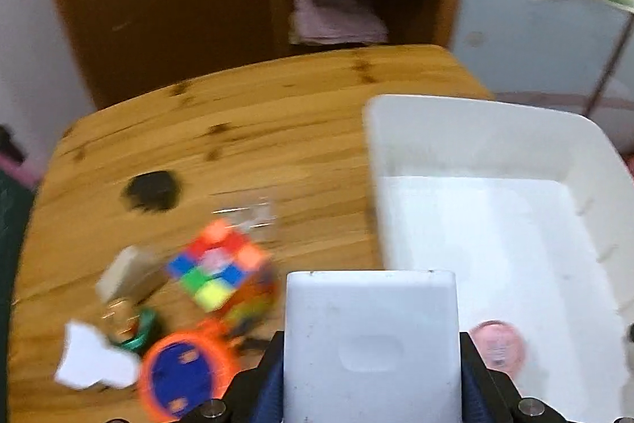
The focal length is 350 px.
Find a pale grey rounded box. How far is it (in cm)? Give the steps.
Position in the image: (369, 354)
Endpoints: (283, 364), (460, 364)
Span in the image = 460 − 283 = 177 px
Actual span ≈ 5.0 cm
Distance from the camera = focal length × actual span / span in the image = 350 × 5.0 / 177 = 9.9 cm
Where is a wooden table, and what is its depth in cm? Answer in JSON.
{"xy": [255, 127], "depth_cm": 38.6}
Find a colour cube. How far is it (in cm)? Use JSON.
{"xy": [221, 269], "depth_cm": 22.5}
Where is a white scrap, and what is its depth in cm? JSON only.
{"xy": [90, 357], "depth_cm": 20.8}
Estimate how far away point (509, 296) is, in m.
0.29
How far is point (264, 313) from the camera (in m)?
0.27
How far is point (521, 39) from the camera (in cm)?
83.6
